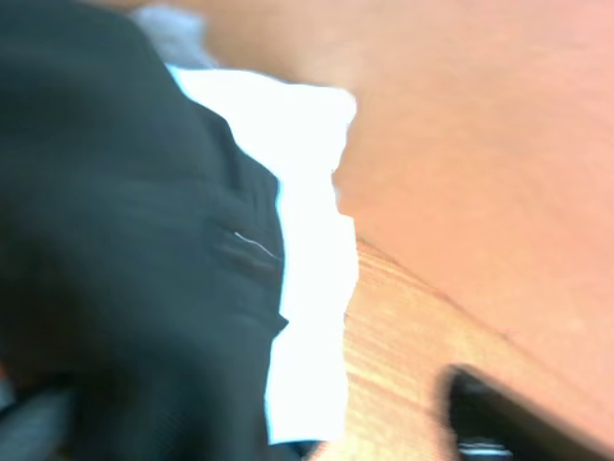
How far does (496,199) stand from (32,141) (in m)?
0.401

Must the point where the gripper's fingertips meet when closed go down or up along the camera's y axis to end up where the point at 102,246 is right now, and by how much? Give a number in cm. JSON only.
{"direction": "up", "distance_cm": 2.9}

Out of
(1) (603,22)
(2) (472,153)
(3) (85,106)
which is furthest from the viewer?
(2) (472,153)

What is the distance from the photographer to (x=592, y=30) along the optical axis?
0.280 meters

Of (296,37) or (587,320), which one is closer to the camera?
(296,37)

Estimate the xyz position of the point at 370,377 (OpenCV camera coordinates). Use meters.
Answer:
(0.064, 0.150, 0.429)

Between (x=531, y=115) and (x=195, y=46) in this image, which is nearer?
(x=195, y=46)

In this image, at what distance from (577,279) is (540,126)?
260 millimetres

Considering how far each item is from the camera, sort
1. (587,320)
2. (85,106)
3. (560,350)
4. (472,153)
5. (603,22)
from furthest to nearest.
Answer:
(560,350) → (587,320) → (472,153) → (603,22) → (85,106)

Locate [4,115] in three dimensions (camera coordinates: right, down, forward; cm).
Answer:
(-10.4, -3.9, 13.4)

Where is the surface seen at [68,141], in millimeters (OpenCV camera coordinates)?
(-79, -30, 132)

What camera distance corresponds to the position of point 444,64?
31.0cm

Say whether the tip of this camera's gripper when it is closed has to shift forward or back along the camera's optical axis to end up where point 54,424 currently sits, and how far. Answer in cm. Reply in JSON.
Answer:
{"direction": "back", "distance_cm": 2.1}

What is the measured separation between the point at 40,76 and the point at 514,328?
674 millimetres

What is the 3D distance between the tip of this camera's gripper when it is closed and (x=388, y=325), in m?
0.405

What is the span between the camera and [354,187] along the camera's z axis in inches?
16.95

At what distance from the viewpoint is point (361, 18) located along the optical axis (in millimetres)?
289

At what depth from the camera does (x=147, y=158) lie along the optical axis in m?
0.143

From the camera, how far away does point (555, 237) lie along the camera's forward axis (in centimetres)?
45.8

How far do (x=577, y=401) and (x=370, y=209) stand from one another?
24.25 inches

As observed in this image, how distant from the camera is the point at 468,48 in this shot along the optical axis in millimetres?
298

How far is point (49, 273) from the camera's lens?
112 mm

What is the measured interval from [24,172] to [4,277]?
33 millimetres

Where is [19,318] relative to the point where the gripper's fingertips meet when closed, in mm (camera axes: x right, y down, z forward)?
(-75, -8, 19)

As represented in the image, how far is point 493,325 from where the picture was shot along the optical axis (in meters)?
0.642

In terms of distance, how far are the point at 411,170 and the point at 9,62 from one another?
0.333 m

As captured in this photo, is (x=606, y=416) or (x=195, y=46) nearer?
(x=195, y=46)
